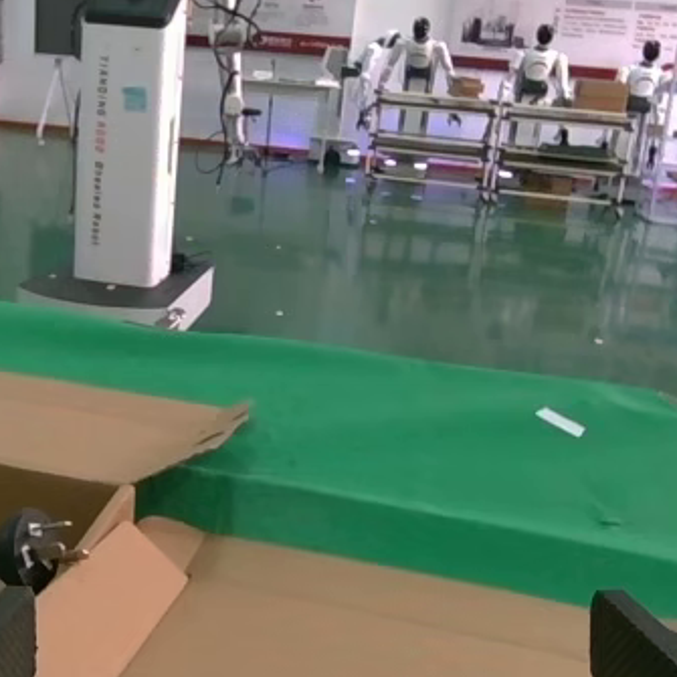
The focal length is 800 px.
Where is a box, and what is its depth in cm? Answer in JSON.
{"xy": [597, 93], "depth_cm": 580.0}
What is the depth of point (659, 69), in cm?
583.4
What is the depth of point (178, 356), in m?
0.767
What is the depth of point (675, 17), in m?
5.998
